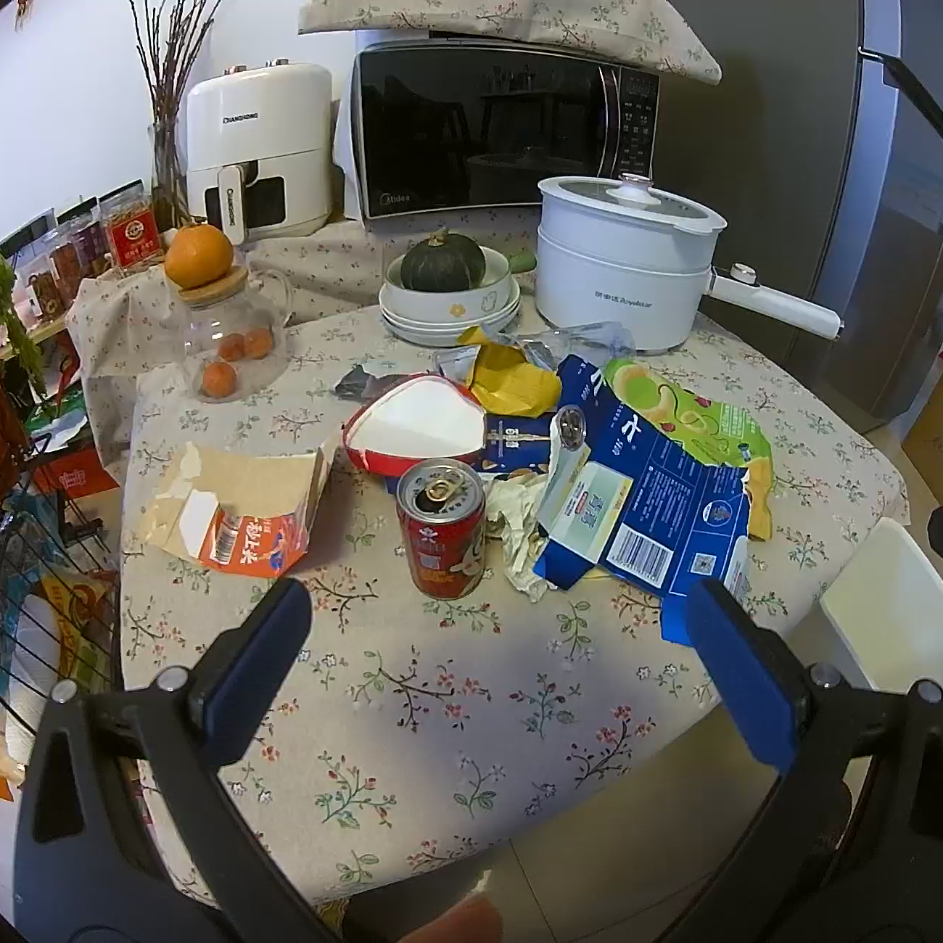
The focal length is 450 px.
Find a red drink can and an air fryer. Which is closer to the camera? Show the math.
Red drink can: pixel (442, 537), depth ≈ 23.7 cm
Air fryer: pixel (259, 146), depth ≈ 44.2 cm
Depths: 23.7 < 44.2
Answer: red drink can
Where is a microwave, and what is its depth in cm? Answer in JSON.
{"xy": [502, 138], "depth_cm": 49.7}
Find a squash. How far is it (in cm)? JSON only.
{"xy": [447, 287], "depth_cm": 46.5}
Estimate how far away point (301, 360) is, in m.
0.488
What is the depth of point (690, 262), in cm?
42.4
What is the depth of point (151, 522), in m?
0.278
